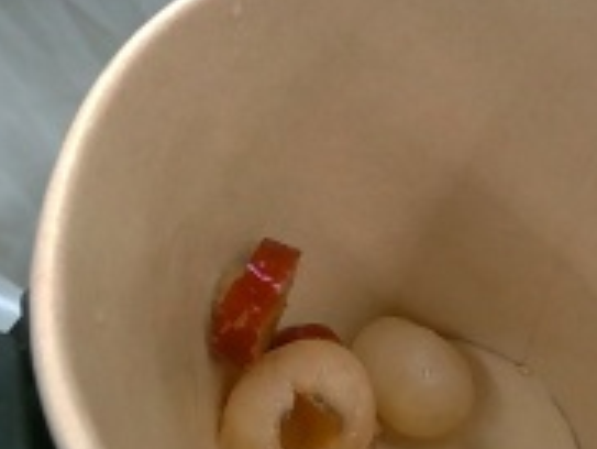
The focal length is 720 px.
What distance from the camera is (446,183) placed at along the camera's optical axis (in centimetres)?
13.8

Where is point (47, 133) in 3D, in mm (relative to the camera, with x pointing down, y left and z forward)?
(-40, 109, 320)

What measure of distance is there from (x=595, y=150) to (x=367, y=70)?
0.037 meters

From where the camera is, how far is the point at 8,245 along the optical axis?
1.026 feet

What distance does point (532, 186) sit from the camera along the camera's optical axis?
0.125 m

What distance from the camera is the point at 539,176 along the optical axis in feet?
0.402

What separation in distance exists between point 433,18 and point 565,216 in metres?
0.044

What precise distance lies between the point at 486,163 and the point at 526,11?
3.7cm

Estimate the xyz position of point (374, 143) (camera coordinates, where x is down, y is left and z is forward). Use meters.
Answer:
(-0.015, -0.014, 0.129)

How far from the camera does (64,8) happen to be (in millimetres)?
291

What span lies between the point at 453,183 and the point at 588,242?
28mm

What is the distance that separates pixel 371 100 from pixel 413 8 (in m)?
0.020

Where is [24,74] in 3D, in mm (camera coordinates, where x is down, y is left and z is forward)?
(-61, 110, 295)

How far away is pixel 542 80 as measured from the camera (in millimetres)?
106

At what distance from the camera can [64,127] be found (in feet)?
1.072

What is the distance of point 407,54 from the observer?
0.111m

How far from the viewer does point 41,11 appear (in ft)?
0.933
